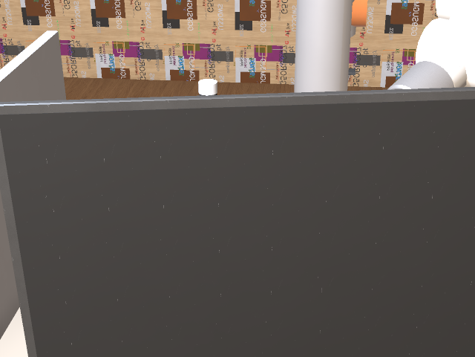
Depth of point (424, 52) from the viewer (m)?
1.028 m

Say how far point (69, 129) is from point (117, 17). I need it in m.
3.345 m

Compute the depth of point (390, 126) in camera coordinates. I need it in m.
0.686 m

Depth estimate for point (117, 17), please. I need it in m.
3.886 m

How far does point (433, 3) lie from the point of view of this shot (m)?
3.655 m

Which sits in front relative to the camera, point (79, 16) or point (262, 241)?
point (262, 241)

